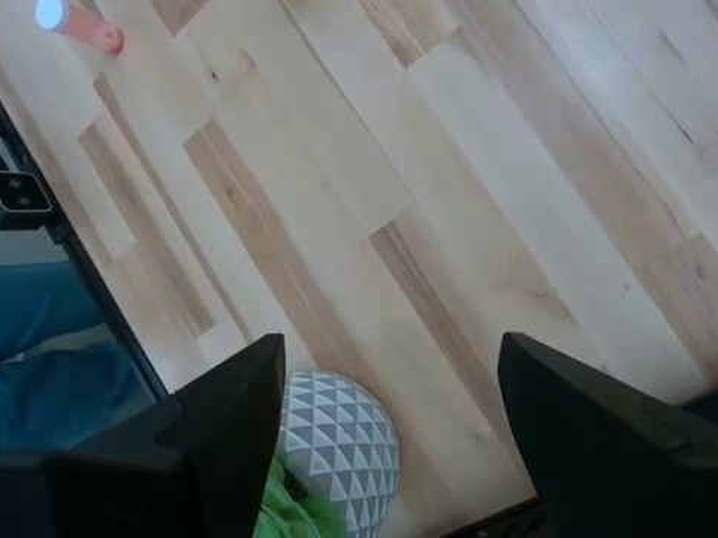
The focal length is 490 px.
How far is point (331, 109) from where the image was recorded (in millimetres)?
354

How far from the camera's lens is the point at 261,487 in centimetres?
8.7

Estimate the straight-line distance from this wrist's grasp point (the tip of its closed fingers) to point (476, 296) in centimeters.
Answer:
23.6

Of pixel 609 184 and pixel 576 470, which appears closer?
pixel 576 470

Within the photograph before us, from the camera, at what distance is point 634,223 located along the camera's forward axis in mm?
300

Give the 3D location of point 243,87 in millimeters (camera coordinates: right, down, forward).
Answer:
(-90, -141, 375)

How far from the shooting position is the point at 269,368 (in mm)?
89

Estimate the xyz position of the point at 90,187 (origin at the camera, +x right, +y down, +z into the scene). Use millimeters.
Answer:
(-243, -74, 432)

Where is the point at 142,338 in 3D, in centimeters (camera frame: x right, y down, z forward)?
(-19.4, 6.2, 42.8)

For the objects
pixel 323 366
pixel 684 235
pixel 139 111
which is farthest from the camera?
pixel 139 111

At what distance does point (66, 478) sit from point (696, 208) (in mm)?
341

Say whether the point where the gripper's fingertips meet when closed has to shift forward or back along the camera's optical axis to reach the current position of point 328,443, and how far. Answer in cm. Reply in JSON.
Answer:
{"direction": "forward", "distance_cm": 16.7}

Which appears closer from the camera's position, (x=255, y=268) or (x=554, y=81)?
(x=554, y=81)

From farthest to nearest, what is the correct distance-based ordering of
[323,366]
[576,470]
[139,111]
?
[139,111] > [323,366] > [576,470]

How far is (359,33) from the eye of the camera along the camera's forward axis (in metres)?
0.34

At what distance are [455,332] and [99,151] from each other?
1.129 feet

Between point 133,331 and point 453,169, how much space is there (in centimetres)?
31.1

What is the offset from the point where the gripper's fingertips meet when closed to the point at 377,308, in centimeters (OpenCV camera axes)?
(0.5, 1.0, 24.9)

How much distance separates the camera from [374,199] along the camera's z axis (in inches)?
13.80

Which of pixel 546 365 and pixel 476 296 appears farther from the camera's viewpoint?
pixel 476 296

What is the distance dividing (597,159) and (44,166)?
468 millimetres

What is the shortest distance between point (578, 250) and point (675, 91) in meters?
0.11

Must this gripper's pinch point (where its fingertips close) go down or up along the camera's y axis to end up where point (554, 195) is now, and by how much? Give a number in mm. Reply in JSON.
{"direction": "up", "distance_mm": 67}

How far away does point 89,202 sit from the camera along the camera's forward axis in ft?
1.42

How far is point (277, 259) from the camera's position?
1.246 feet

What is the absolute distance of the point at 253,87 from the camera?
372 millimetres

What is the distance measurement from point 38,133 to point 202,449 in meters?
0.50
